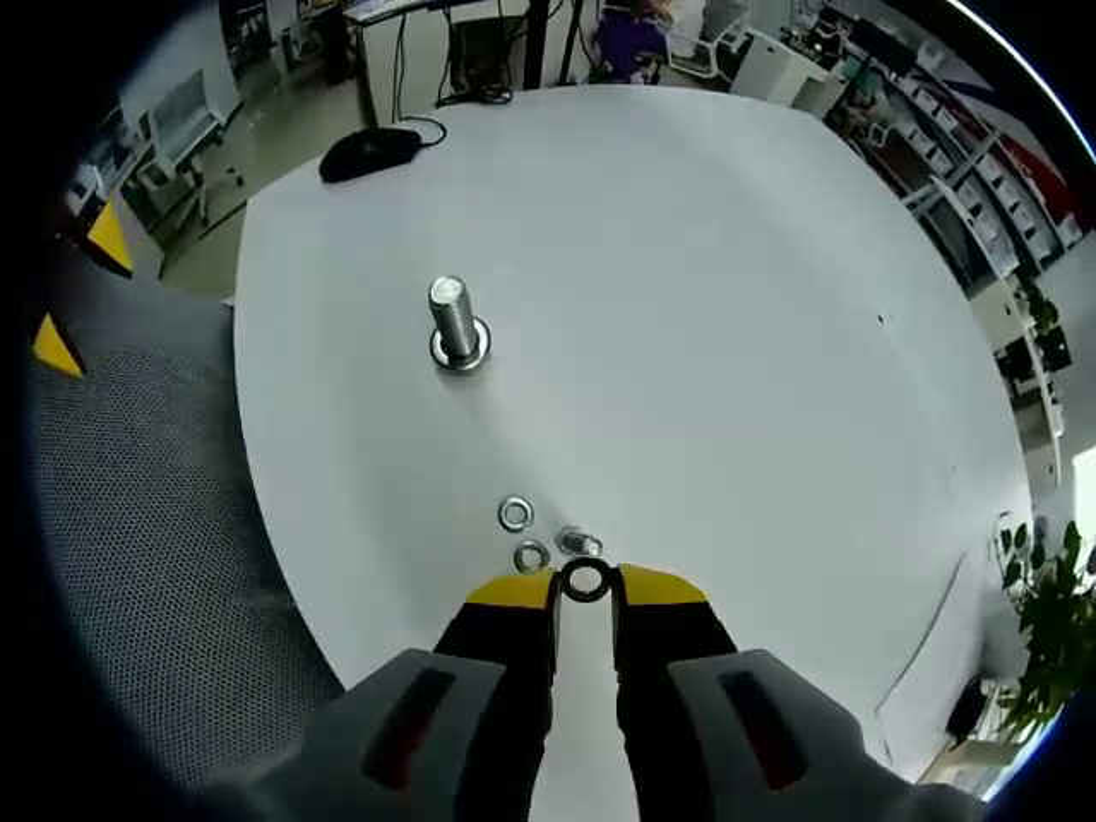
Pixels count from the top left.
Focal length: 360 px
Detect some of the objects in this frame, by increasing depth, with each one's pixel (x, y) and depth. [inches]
1. silver metal bolt: [459, 341]; 7.3 in
2. silver metal bolt: [571, 540]; 7.4 in
3. silver metal nut: [516, 514]; 7.5 in
4. black computer mouse: [367, 151]; 9.6 in

